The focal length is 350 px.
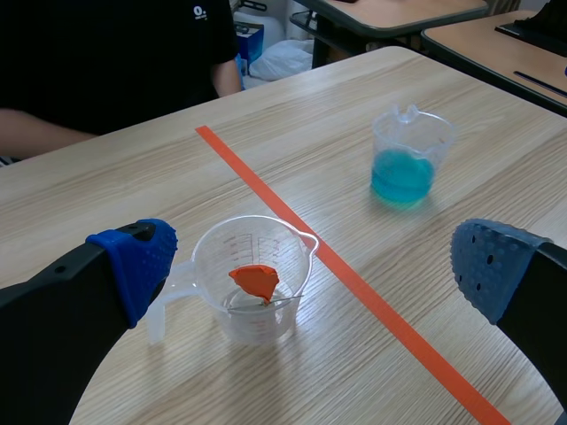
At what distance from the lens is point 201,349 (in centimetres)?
30.8

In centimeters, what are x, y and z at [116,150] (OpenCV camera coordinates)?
(-24.5, -10.1, 49.8)

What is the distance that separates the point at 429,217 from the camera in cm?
42.7

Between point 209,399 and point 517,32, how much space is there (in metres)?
1.05

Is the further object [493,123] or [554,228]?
[493,123]

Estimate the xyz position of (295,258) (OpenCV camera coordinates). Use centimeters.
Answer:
(0.7, 3.3, 29.6)

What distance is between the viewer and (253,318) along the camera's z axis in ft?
0.84

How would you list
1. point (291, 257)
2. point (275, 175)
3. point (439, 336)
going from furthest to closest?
point (275, 175)
point (439, 336)
point (291, 257)

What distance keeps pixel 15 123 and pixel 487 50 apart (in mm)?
936

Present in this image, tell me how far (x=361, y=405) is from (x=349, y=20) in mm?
972

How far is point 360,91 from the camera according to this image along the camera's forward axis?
2.085 feet

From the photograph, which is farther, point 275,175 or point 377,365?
point 275,175

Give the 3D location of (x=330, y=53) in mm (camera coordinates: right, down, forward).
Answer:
(201, -774, 1609)

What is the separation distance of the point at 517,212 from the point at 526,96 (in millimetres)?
371

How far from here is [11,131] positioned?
51.5cm

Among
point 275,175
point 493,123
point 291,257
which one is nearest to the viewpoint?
point 291,257

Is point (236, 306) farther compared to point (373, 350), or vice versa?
point (236, 306)

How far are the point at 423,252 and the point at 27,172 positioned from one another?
51.3cm

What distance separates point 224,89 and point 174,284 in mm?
643

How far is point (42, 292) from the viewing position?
2.63 inches

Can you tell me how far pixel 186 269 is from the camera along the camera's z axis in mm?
271

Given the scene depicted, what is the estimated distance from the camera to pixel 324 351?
310 millimetres

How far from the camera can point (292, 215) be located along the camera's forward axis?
0.42m
